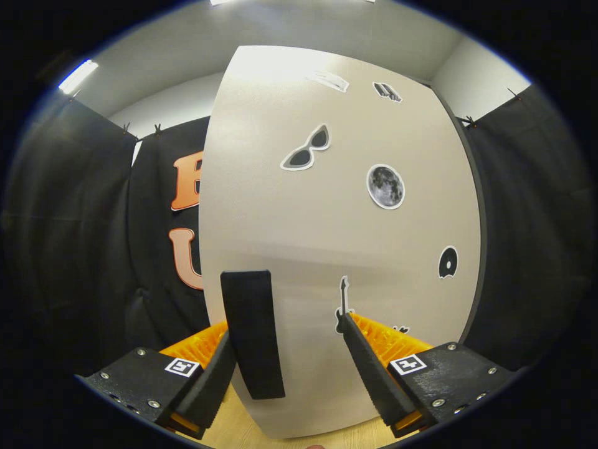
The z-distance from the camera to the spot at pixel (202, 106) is 102.0 cm.
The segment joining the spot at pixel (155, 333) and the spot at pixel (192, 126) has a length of 139.7 cm.
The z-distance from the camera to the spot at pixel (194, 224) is 89.3 cm.
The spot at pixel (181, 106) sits 104.0 cm from the camera.
